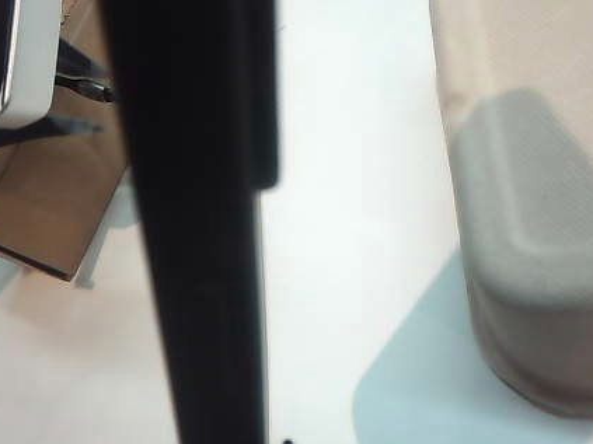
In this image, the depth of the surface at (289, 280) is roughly 29.1 centimeters.
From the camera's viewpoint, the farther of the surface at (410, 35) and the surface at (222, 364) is the surface at (410, 35).
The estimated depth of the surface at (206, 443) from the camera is 6.8 centimeters.
